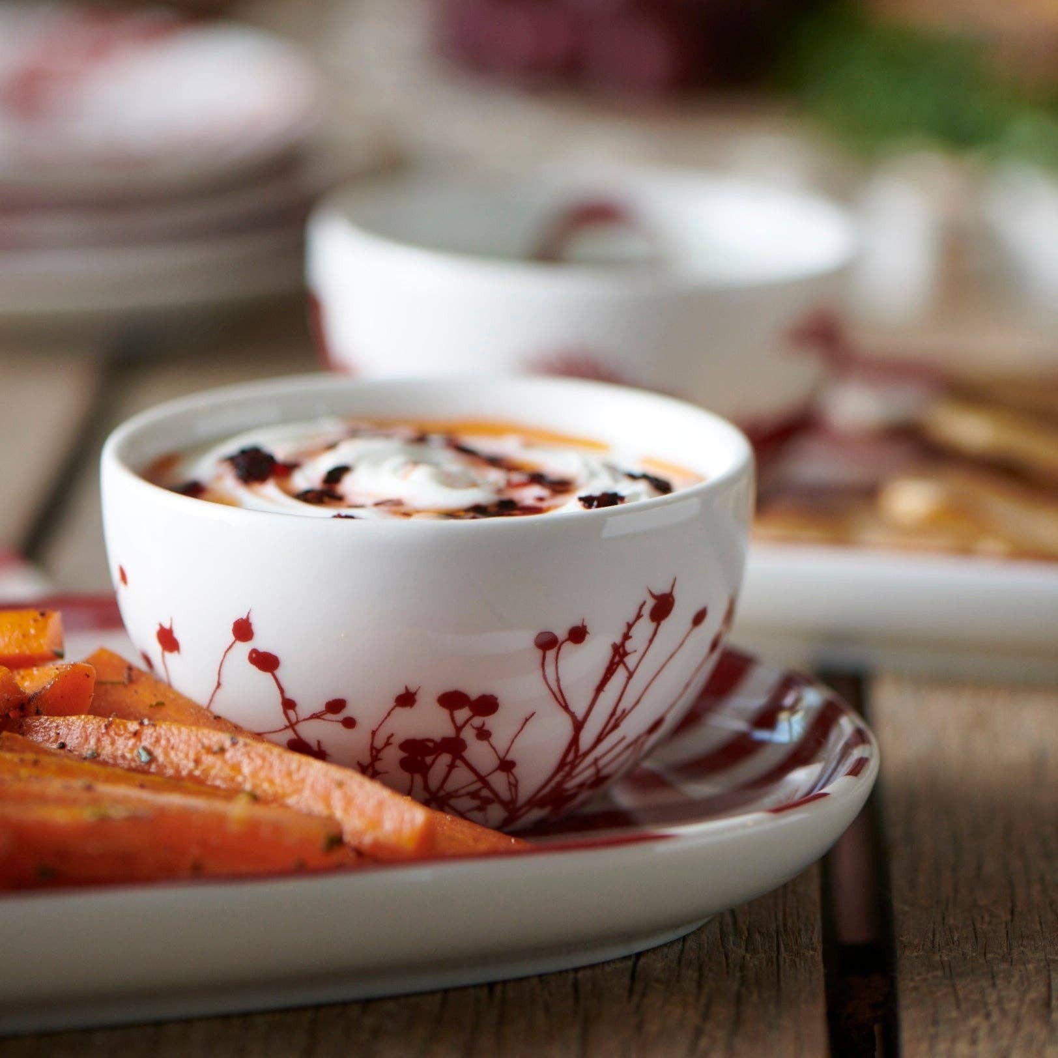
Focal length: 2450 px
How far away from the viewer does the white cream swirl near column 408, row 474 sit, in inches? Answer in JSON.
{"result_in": 17.1}
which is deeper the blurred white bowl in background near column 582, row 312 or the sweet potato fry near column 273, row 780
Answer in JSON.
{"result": "blurred white bowl in background"}
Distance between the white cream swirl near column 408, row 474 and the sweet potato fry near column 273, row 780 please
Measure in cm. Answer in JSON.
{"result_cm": 7.2}
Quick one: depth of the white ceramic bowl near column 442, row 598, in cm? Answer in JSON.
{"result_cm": 40.3}
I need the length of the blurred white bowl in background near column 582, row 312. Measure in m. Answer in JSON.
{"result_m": 0.128}
